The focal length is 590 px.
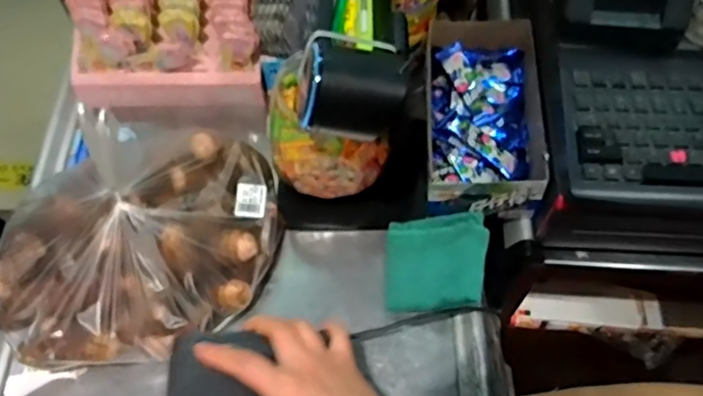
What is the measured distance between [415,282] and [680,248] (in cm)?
28.7

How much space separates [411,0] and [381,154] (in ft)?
0.596

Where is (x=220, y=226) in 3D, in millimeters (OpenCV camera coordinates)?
(-135, 29, 611)

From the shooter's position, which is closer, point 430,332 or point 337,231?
point 430,332

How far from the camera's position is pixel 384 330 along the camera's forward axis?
0.622 m

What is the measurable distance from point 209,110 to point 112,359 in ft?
1.081

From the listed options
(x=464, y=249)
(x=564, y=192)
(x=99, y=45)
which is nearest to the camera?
(x=564, y=192)

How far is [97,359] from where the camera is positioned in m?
0.565

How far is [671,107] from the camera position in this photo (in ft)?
1.931

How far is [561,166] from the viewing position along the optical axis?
586mm

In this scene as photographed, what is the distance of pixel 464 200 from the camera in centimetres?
63.7

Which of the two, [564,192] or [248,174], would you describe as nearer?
[564,192]

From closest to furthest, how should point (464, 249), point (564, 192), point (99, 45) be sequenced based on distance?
1. point (564, 192)
2. point (464, 249)
3. point (99, 45)

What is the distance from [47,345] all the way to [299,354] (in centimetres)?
26.9

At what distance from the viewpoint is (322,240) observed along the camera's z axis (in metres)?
0.689

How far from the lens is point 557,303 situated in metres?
0.838

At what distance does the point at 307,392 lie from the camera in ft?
1.372

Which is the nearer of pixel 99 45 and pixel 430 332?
pixel 430 332

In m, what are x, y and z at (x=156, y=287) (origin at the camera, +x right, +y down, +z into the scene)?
(-0.184, 0.084, 0.560)

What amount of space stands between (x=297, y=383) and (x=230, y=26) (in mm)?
439

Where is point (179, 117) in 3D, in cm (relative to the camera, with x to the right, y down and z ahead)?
(-22.3, -10.4, 76.8)

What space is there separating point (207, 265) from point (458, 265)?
0.258 meters

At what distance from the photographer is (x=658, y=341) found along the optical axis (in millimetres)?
858
